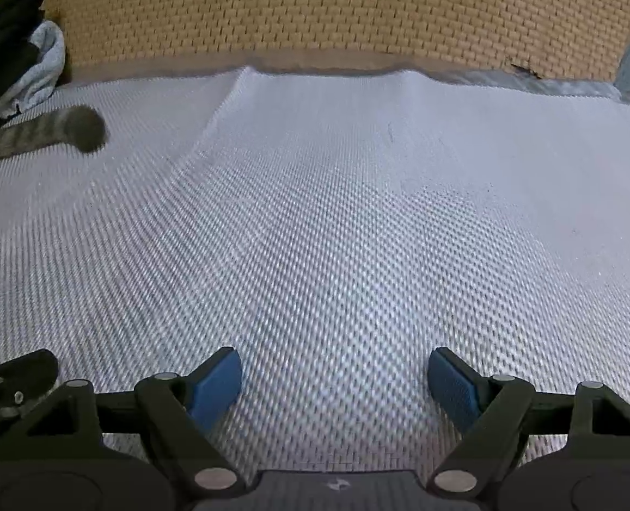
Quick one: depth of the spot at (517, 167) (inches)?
11.0 inches
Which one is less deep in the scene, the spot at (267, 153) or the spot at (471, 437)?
the spot at (471, 437)
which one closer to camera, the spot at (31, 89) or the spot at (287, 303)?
the spot at (287, 303)
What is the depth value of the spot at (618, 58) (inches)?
15.1 inches
